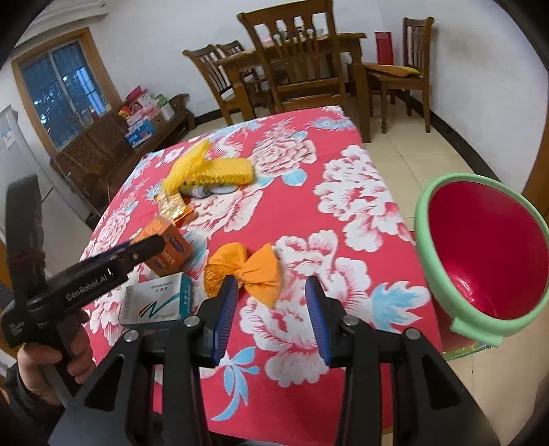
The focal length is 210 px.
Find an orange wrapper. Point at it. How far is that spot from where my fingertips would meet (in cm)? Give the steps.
Where the fingertips would meet: at (275, 285), depth ≈ 12.9 cm
Orange wrapper: at (245, 269), depth ≈ 17.8 cm
Forward = object depth - fingertip depth = 17.8 - 12.9 = 4.9 cm
Right of the fingertips ≈ -2.5 cm
Down from the fingertips ≈ 0.0 cm
Distance = sqrt(forward^2 + right^2 + down^2) = sqrt(4.9^2 + (-2.5)^2 + 0.0^2) = 5.5 cm
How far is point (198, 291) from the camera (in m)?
0.20
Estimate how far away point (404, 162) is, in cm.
103.6
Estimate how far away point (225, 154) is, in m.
0.37
